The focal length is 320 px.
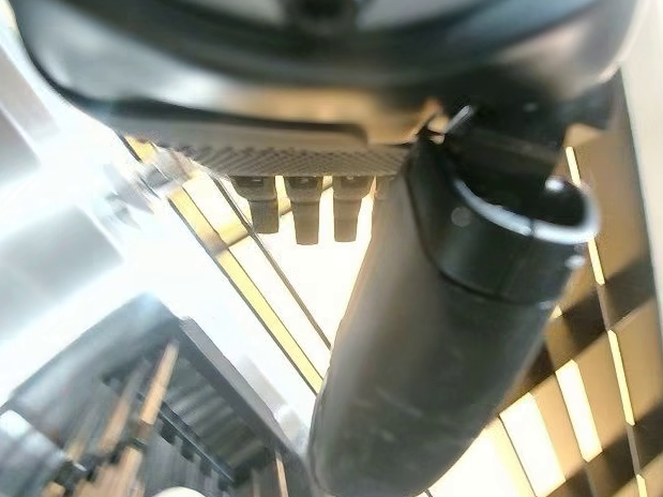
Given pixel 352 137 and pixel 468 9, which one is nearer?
pixel 468 9

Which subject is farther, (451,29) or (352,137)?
(352,137)

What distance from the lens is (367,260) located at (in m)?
0.066

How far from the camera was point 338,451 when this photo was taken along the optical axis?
0.271 feet

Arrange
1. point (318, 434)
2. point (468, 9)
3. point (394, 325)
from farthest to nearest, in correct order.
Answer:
point (318, 434)
point (394, 325)
point (468, 9)

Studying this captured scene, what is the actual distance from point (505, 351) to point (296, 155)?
0.057m

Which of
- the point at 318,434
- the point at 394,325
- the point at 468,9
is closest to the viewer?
the point at 468,9

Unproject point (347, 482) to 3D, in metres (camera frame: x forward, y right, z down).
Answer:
(0.087, 0.004, 0.065)

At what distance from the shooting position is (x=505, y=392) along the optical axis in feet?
0.206

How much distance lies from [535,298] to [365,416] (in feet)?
0.146

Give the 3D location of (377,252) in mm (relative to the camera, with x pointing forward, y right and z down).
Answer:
(63, 9, 1)

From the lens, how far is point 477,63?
0.142ft

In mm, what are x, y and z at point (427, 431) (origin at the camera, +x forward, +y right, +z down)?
(67, 21, 39)

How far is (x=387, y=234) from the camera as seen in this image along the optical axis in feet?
0.197

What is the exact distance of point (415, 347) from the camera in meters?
0.060

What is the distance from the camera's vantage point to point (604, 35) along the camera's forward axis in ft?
0.135

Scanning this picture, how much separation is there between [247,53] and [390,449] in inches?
3.22

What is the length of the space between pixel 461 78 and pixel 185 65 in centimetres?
3.8

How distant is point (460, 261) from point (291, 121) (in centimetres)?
3.6

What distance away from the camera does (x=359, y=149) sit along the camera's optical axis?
0.068 m

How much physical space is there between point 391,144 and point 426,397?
0.052 meters

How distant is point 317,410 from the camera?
91mm

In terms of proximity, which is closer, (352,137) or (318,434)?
(352,137)
